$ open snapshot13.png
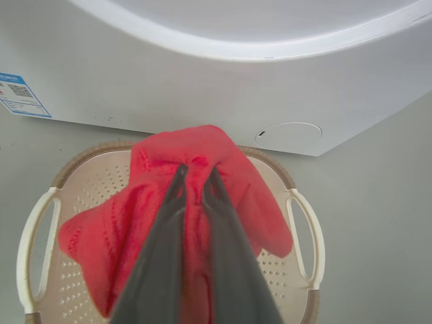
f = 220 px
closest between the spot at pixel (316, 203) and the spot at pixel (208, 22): spot at pixel (208, 22)
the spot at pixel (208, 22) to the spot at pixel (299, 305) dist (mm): 330
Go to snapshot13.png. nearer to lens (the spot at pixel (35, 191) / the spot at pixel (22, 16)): spot at pixel (22, 16)
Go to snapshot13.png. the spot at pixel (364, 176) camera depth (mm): 542
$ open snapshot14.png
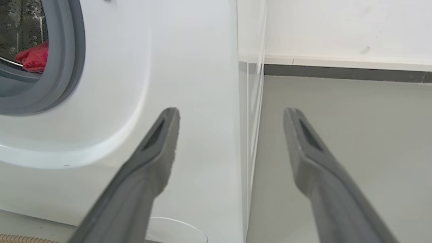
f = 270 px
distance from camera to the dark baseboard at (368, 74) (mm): 800
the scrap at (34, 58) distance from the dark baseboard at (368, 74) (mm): 857
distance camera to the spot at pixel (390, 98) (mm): 753
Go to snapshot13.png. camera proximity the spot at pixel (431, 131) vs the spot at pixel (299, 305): spot at pixel (299, 305)
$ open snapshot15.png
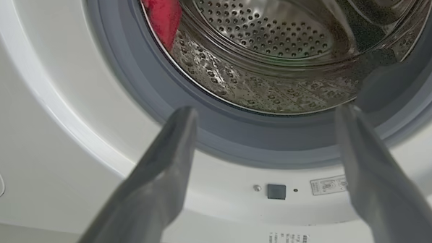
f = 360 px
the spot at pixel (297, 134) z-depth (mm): 399
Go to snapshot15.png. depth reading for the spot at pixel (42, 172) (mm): 460
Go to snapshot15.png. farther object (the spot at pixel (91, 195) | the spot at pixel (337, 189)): spot at pixel (91, 195)
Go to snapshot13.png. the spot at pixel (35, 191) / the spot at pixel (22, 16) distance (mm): 278
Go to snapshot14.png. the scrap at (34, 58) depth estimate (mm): 370
